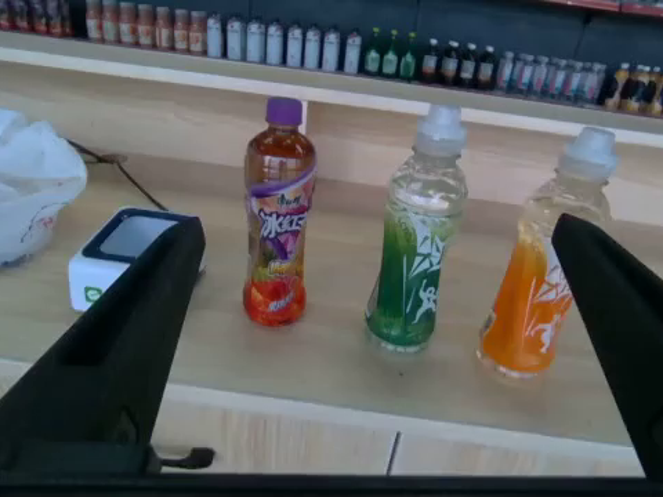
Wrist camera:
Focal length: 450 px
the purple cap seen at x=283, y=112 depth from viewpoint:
334 millimetres
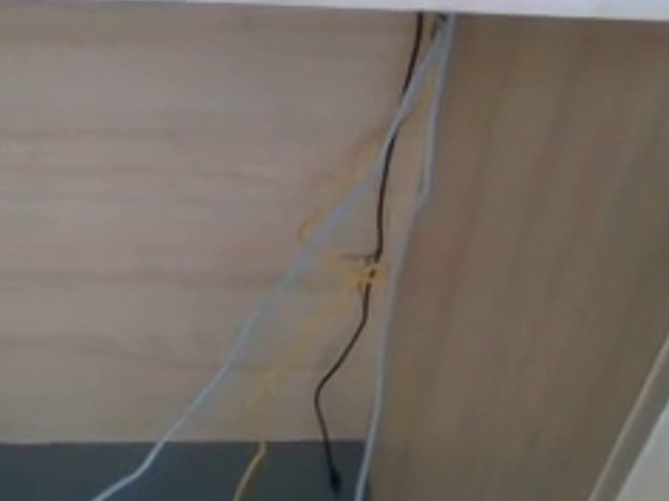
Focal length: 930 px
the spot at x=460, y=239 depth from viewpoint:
901 millimetres
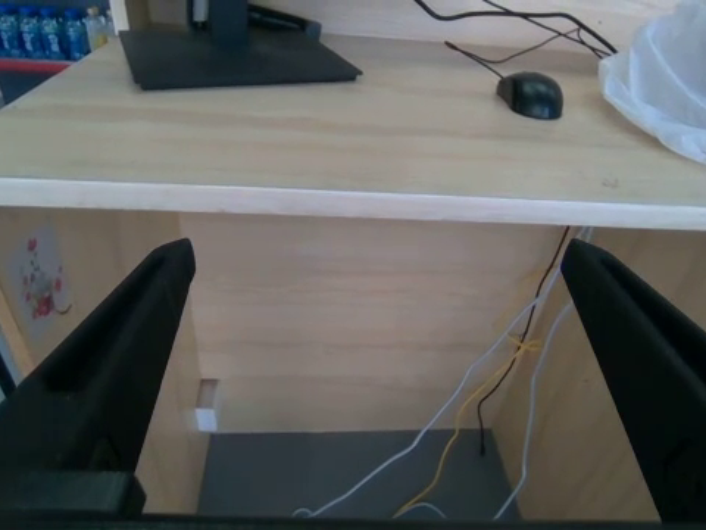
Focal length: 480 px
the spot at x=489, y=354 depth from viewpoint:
1131 millimetres
